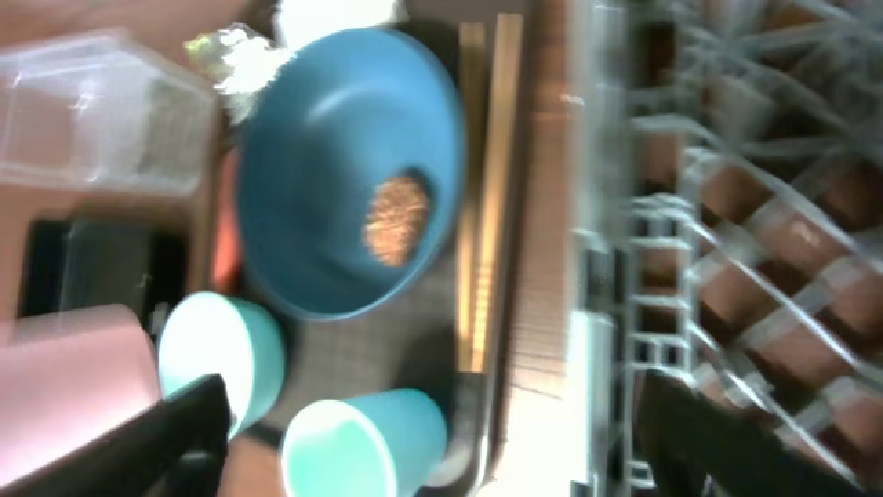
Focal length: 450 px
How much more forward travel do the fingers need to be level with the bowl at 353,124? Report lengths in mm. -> 294
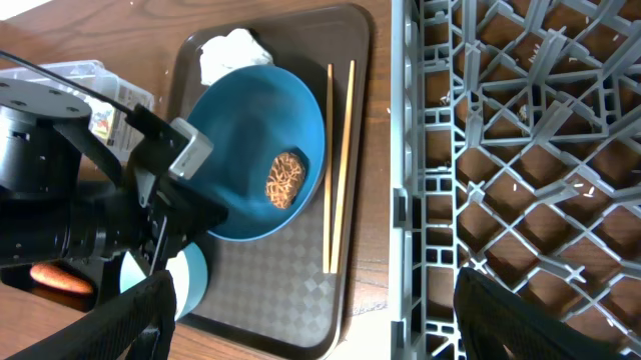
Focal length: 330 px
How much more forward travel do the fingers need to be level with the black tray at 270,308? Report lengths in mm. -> 209
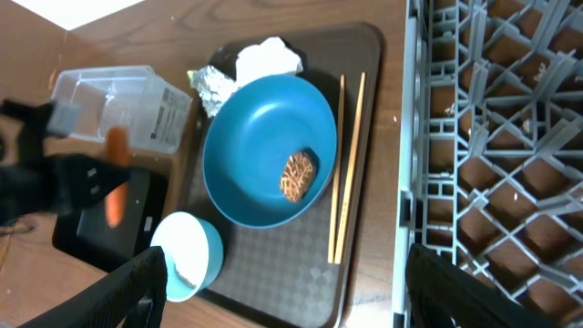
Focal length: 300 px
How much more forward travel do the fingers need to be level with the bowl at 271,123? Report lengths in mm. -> 350
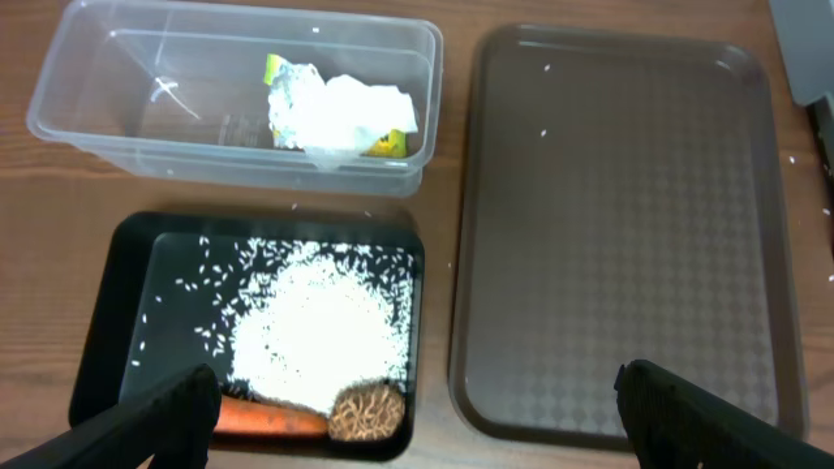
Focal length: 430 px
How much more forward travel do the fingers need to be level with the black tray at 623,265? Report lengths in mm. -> 273
